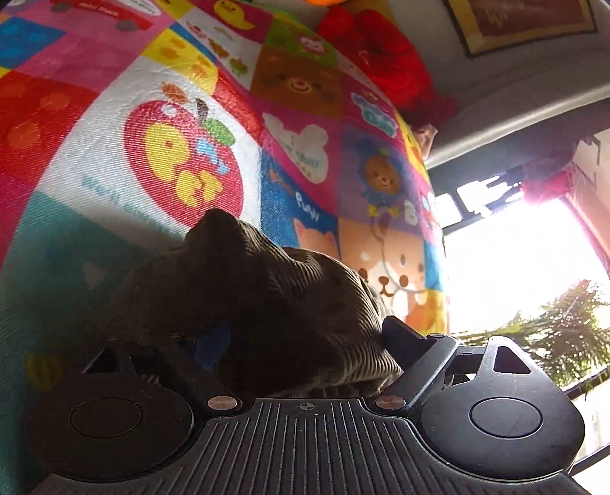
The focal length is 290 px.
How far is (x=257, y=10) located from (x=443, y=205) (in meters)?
2.817

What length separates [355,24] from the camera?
73.4cm

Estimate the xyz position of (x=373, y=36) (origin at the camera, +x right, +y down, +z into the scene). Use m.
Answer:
(0.224, -0.723, 0.733)

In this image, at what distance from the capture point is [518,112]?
708 millimetres

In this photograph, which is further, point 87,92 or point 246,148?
point 246,148

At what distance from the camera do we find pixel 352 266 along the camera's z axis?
17.86 inches

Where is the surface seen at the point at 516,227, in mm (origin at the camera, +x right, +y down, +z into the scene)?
(1976, -236, 2140)

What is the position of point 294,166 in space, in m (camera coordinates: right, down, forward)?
(-0.016, -0.127, 0.406)

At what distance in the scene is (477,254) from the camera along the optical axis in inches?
92.20

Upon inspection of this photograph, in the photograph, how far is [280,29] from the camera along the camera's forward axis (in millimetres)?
552

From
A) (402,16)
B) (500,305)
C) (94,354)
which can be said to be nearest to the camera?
(94,354)

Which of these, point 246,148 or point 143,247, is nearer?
point 143,247

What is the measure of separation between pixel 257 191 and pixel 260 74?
1.104ft

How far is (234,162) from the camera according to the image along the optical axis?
0.865ft

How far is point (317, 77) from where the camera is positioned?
0.525m

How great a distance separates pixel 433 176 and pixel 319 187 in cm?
75.7

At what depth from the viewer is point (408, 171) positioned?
567 millimetres

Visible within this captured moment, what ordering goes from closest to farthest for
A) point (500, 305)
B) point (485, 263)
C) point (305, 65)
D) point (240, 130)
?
point (240, 130) → point (305, 65) → point (500, 305) → point (485, 263)

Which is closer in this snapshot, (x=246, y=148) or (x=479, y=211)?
(x=246, y=148)

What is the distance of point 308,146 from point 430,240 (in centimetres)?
30.9

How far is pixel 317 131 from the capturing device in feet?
1.592

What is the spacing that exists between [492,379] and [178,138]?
239 millimetres

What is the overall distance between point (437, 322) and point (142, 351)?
21.45 inches
